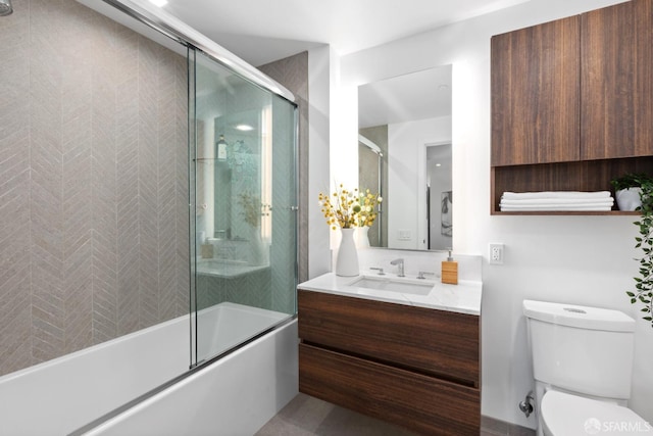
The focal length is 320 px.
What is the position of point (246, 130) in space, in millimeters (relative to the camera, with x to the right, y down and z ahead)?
(-466, -510, 1846)

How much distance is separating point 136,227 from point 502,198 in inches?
87.7

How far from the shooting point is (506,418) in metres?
1.78

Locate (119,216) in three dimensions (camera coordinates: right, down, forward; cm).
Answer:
(-130, -1, 200)

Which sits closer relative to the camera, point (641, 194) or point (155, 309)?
point (641, 194)

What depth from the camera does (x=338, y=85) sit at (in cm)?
230

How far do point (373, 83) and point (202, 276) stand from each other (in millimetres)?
1632

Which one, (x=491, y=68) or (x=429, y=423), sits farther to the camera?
(x=491, y=68)

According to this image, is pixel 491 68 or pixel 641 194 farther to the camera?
pixel 491 68

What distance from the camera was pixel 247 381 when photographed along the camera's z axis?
1730 mm

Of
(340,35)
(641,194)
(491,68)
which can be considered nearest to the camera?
(641,194)

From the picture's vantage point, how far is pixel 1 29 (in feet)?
4.82

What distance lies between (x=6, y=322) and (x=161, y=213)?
971mm

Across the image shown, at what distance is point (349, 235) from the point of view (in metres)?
2.04

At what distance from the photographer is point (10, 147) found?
1519 mm

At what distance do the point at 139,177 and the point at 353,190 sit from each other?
1.45 meters

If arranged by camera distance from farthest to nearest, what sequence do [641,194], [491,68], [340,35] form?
[340,35], [491,68], [641,194]

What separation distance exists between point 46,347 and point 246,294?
1034 millimetres

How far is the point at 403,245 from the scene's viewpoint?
2.10 metres

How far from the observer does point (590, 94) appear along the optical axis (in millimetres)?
1485

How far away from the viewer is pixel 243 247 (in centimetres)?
187

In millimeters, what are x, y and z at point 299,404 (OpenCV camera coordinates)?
(-172, 1190, 2023)

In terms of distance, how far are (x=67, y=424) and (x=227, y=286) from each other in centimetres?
97
